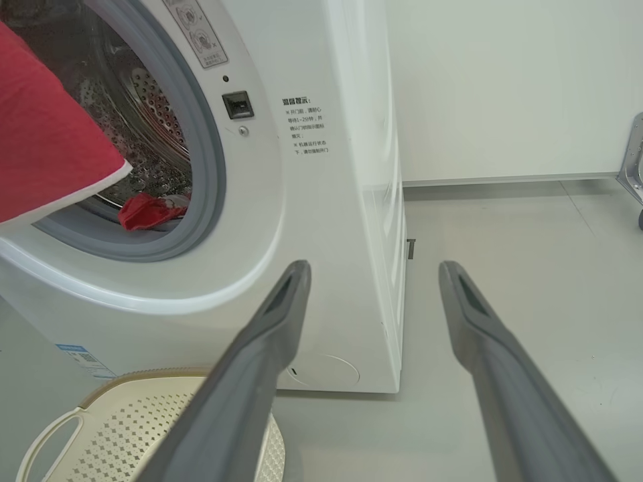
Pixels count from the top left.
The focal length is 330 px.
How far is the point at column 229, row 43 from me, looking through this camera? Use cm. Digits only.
23.9
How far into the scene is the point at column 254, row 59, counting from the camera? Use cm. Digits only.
22.6
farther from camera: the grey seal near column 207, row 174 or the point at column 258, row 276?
point at column 258, row 276
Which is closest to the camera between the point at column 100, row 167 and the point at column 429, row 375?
point at column 100, row 167
